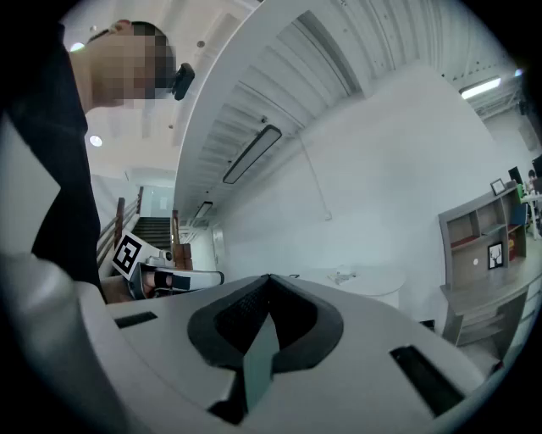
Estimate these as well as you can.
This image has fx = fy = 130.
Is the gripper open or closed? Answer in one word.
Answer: Closed
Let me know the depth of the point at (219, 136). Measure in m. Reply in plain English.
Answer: The point at (219, 136) has a depth from the camera of 1.5m.
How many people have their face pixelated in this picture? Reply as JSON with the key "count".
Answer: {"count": 1}
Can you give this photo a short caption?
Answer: Fisheye gripper view of a white-walled room
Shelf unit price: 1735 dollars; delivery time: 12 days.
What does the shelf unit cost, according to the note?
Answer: 1735 dollars
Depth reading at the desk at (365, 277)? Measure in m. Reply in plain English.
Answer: From the viewpoint of this photo, the desk at (365, 277) is 0.8m away.
